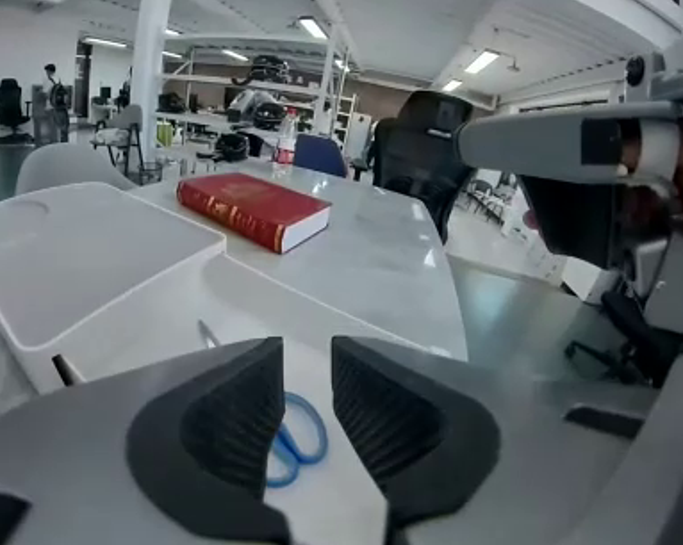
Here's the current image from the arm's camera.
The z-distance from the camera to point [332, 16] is 266cm.
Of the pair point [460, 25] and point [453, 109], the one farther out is point [460, 25].
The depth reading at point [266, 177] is 82cm.
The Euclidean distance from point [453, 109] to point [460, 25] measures 307cm.
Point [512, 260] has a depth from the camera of 318cm.
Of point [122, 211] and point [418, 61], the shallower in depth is point [122, 211].
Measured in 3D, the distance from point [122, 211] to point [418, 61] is 530cm.
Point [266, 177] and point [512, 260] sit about 337cm from each other.
